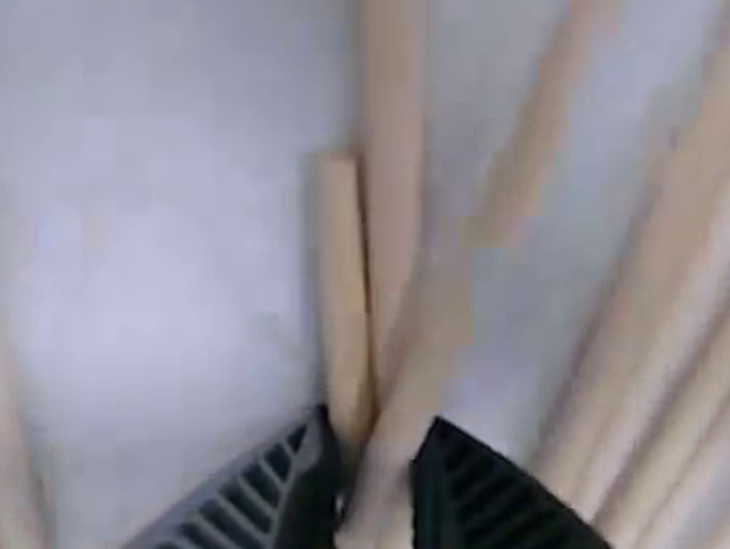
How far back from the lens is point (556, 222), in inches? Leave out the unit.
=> 4.4
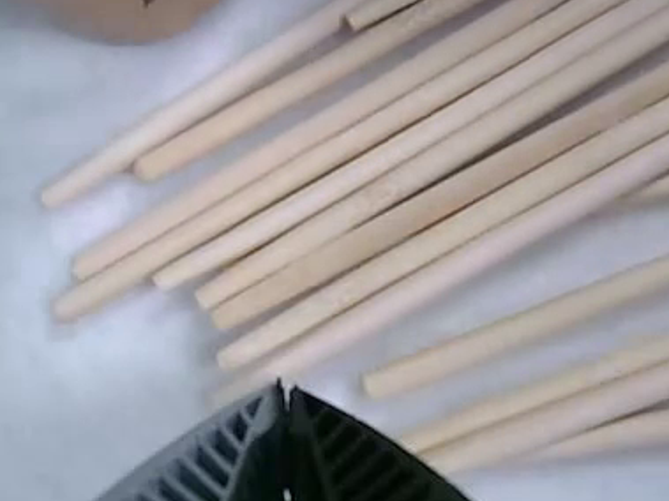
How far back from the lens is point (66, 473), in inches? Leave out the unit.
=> 5.6
